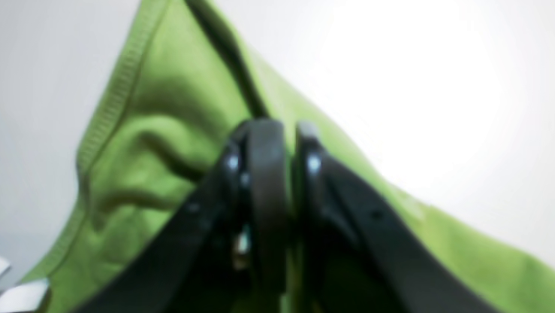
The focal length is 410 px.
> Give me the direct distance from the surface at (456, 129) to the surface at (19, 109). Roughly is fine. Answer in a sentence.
It comes to 19 cm.
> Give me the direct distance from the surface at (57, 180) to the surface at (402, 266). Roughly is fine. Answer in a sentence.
It comes to 16 cm.
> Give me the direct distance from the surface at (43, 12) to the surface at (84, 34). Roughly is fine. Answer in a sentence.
It comes to 3 cm.
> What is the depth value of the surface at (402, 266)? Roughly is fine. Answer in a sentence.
Its depth is about 7 cm.
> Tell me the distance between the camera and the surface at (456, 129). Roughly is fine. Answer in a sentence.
It's roughly 15 cm from the lens.
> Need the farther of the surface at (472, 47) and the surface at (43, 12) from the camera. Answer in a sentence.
It would be the surface at (43, 12).
